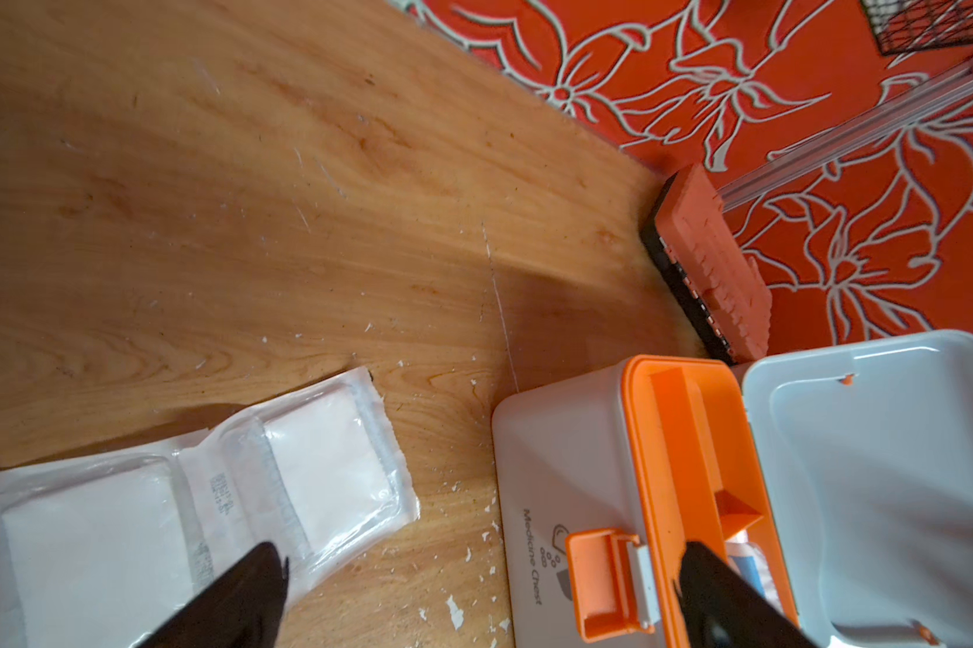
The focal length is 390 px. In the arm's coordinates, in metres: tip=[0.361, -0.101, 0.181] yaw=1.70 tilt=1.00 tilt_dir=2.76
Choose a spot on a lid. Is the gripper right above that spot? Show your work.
Lid: pixel (895, 446)
Spot straight below the gripper: (305, 524)
Gap right in the picture ~ 0.376 m
Gap up in the picture ~ 0.045 m
Picture right, in the arm's axes = (cos(yaw), sin(yaw)) = (cos(1.70), sin(1.70)) = (-0.129, 0.992)
Picture up, in the arm's axes = (-sin(yaw), cos(yaw)) = (-0.992, -0.129)
Move = gap right * picture right + gap up * picture up = 0.376 * (-0.129, 0.992) + 0.045 * (-0.992, -0.129) = (-0.093, 0.367) m
Goal = tip + move = (0.361, -0.101) + (-0.093, 0.367) = (0.268, 0.266) m
Length of the move = sqrt((-0.093)**2 + 0.367**2) = 0.379 m
Lined up (within 0.02 m)? 0.379 >= 0.02, so no
